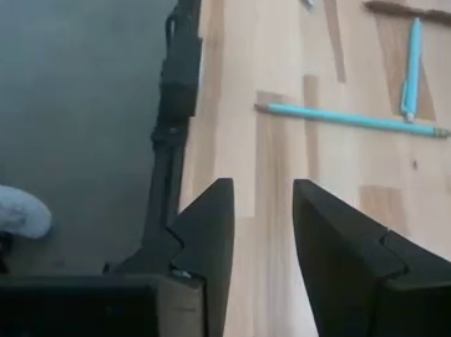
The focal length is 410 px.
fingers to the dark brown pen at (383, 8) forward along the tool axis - 36 cm.
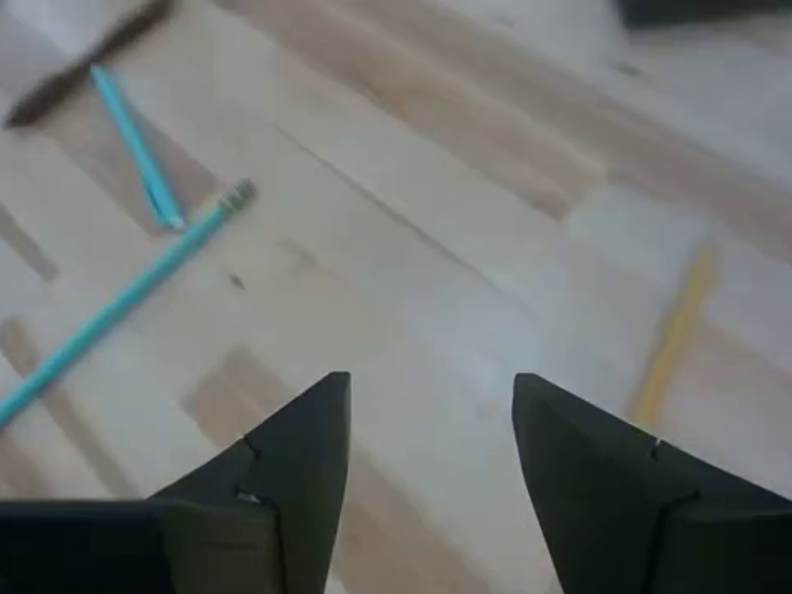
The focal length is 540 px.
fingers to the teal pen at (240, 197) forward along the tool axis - 18 cm.
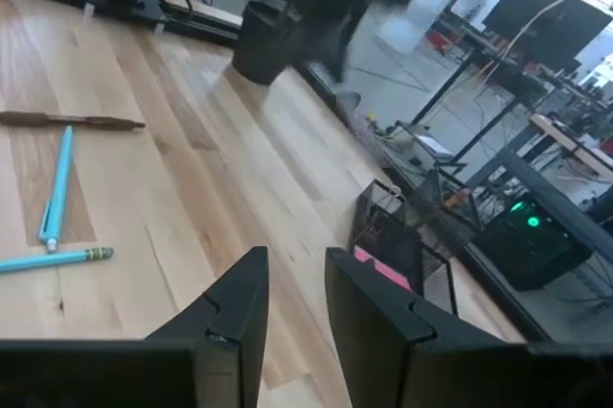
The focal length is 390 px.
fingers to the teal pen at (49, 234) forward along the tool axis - 15 cm.
